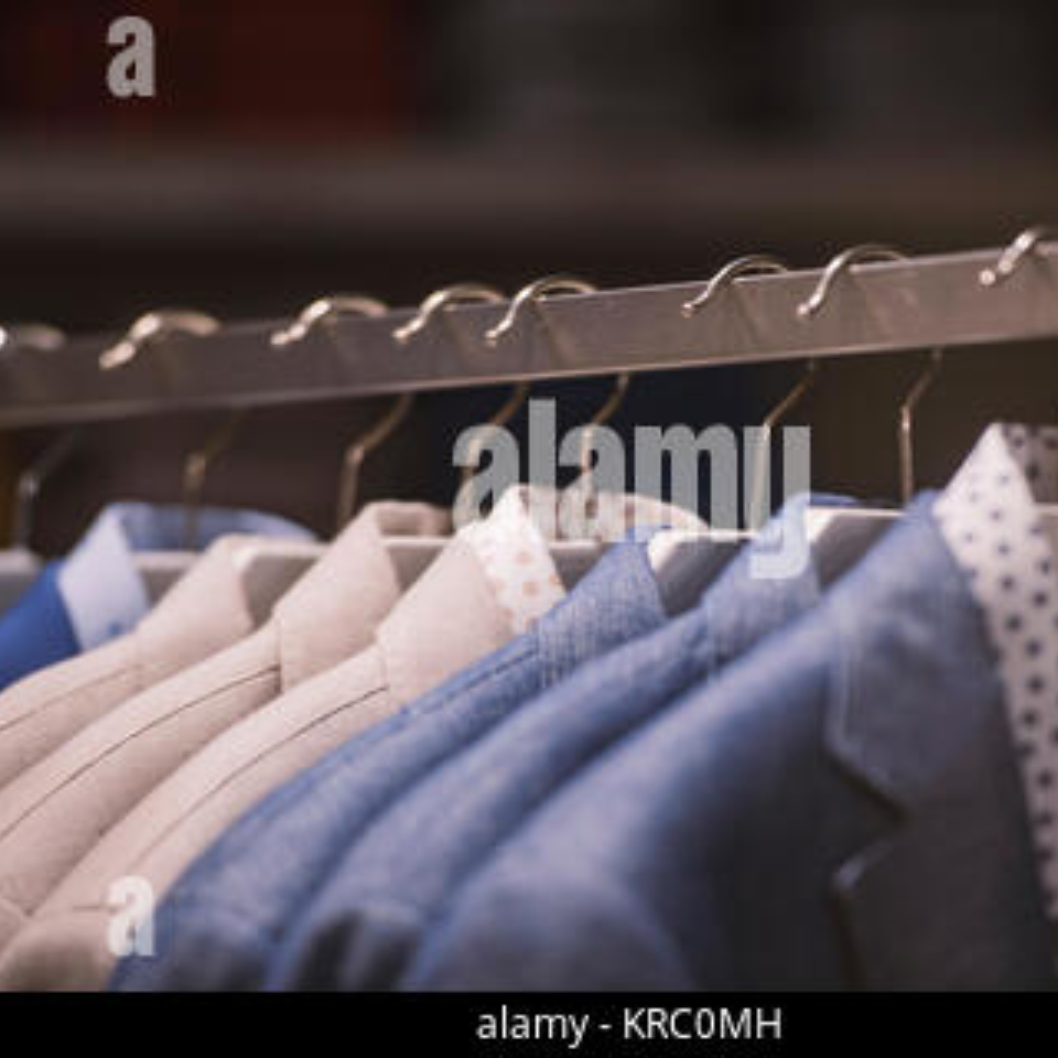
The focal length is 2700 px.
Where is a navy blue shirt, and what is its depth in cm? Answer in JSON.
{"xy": [514, 781], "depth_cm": 99.8}
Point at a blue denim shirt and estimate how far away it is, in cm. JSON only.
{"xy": [788, 821], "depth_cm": 99.0}
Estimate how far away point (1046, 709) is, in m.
1.032
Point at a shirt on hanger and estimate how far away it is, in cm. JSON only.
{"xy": [302, 735], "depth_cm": 112.0}
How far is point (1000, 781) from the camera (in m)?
1.016
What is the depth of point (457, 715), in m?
1.069
